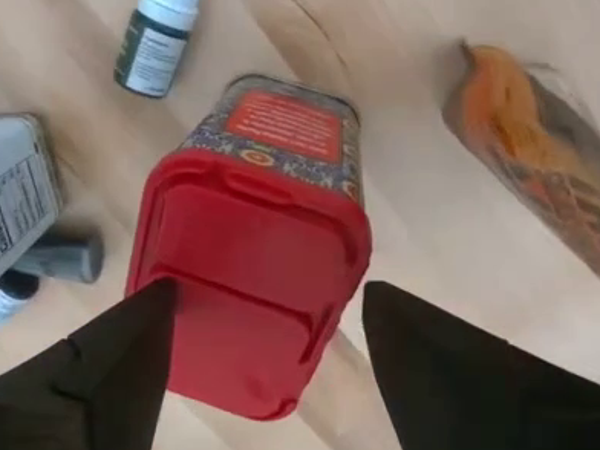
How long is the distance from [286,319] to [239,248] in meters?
0.020

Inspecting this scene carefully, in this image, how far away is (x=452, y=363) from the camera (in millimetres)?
75

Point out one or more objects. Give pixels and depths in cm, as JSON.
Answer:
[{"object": "square spice tin", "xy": [257, 293], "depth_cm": 11.0}]

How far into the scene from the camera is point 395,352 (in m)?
0.092

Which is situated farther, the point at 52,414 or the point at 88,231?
the point at 88,231

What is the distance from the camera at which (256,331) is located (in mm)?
115

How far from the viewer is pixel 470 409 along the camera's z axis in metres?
0.071

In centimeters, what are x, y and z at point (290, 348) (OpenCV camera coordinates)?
(-0.3, 2.9, 11.7)

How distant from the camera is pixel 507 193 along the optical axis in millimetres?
180

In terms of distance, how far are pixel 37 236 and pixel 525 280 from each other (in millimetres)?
182

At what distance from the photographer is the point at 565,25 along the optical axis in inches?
6.05

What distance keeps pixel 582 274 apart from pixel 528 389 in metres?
0.148

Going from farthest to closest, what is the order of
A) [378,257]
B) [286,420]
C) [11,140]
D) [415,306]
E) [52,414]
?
[286,420] → [378,257] → [11,140] → [415,306] → [52,414]

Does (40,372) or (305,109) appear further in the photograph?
(305,109)

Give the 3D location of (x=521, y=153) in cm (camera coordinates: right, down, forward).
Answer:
(4.5, -1.5, 10.8)

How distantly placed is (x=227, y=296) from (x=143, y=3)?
0.302 ft

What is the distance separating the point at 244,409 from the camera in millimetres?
128

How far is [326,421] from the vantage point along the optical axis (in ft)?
0.792
